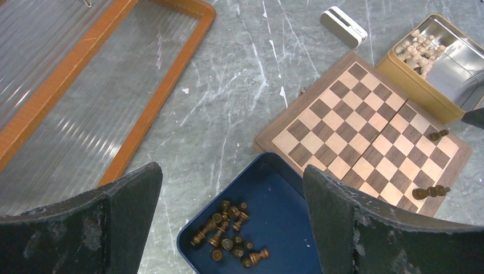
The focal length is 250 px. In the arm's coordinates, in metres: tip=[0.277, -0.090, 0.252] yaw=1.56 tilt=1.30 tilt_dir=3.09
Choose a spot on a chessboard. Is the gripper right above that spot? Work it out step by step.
Chessboard: at (347, 120)
Spot straight below the gripper: (215, 212)
Offset right in the image ≈ 0.221 m
Offset up in the image ≈ 0.160 m
Image right, in the arm's axes = (cos(yaw), sin(yaw)) = (cos(1.56), sin(1.56)) = (0.011, 1.000)
Image up, in the arm's axes = (-sin(yaw), cos(yaw)) = (-1.000, 0.011)
Move = offset right * image right + offset up * image up = 0.221 * (0.011, 1.000) + 0.160 * (-1.000, 0.011) = (-0.158, 0.223) m
New position = tip + move = (0.277, -0.090) + (-0.158, 0.223) = (0.119, 0.133) m
Distance to move = sqrt((-0.158)^2 + 0.223^2) = 0.273 m
Lined up (within 0.02 m)? 0.273 >= 0.02, so no
